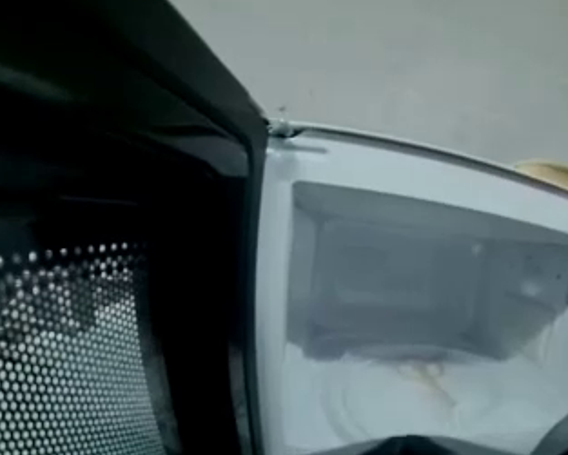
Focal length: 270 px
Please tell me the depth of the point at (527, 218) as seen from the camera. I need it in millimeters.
Approximately 143 mm.
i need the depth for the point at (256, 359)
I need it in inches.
Approximately 6.3 in.
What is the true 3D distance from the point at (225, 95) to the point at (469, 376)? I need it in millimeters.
Approximately 339 mm.
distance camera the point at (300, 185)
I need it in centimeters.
Approximately 17.0 cm.
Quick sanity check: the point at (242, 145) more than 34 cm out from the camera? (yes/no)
No.
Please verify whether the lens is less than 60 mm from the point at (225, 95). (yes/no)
No.
